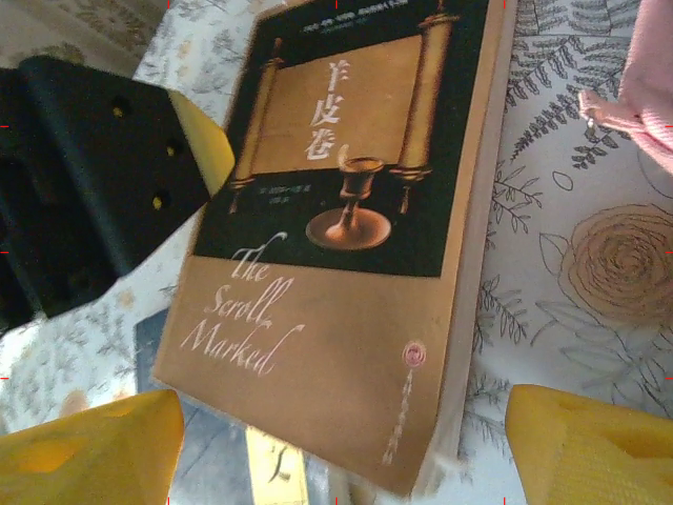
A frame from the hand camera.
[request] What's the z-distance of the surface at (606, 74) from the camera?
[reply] Around 14.6cm.
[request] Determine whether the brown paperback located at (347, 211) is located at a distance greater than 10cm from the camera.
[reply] Yes.
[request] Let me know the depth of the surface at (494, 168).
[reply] Around 15.1cm.
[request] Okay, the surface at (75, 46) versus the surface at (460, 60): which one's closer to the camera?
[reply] The surface at (460, 60).
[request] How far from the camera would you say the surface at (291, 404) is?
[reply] Around 14.5cm.
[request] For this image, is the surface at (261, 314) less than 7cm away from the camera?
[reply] No.
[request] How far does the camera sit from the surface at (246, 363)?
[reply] Around 16.4cm.
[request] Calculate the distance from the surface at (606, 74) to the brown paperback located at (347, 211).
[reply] Around 10.6cm.
